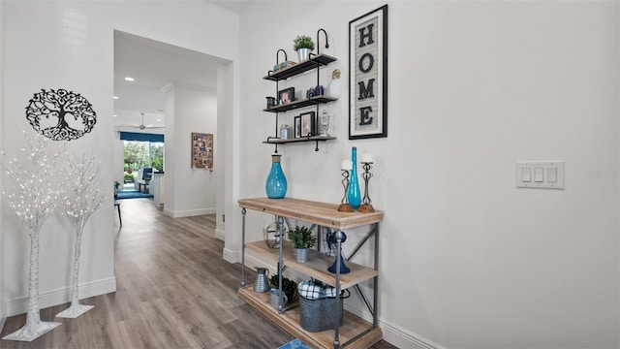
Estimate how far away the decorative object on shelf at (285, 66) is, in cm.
244.5
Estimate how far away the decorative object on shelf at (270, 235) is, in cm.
254.5
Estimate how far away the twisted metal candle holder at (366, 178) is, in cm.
187.4
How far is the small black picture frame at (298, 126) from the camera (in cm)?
247.1
